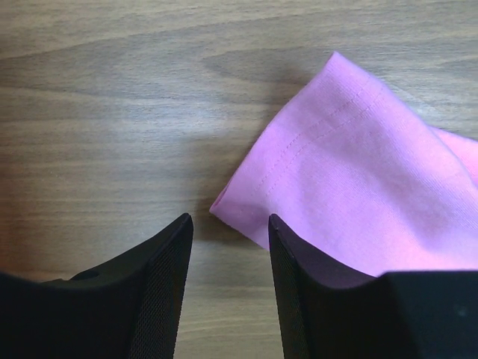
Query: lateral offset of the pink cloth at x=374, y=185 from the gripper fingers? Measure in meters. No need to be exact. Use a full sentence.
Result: The lateral move that lines the hand up with the pink cloth at x=374, y=185 is 0.07 meters right.
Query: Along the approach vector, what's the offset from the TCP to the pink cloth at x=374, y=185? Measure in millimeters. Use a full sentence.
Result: Along the gripper's pointing direction, the pink cloth at x=374, y=185 lies ahead of the fingertips by 13 millimeters.
